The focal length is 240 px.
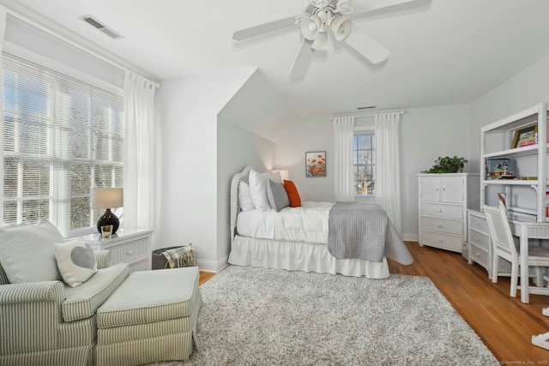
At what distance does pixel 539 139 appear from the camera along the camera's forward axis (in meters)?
2.24

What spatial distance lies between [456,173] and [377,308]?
280 cm

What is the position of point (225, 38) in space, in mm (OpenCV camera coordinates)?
(-467, -1374, 2318)

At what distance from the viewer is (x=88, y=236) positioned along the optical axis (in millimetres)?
2281

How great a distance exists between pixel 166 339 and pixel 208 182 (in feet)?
6.17

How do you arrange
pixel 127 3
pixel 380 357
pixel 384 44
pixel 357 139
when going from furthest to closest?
pixel 357 139
pixel 384 44
pixel 127 3
pixel 380 357

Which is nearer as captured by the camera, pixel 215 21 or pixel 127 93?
pixel 215 21

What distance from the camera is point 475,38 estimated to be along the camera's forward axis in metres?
2.32

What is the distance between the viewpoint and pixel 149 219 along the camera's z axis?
3018 mm

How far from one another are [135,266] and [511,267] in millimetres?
3846

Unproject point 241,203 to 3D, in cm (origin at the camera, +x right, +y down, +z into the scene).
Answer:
(-46, 28, 337)

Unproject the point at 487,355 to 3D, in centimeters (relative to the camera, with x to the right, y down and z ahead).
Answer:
(135, 109, 155)

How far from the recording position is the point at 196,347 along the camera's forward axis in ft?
5.17

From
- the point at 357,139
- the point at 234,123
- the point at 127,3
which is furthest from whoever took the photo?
the point at 357,139

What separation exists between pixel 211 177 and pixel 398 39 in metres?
2.48

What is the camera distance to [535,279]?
251 cm

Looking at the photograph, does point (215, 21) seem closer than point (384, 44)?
Yes

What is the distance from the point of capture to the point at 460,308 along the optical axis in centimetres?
214

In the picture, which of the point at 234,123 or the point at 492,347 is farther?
the point at 234,123

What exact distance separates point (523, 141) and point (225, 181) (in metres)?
3.49

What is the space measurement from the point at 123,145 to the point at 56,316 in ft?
6.38

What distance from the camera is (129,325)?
56.7 inches

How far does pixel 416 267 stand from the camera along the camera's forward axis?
3.13 meters
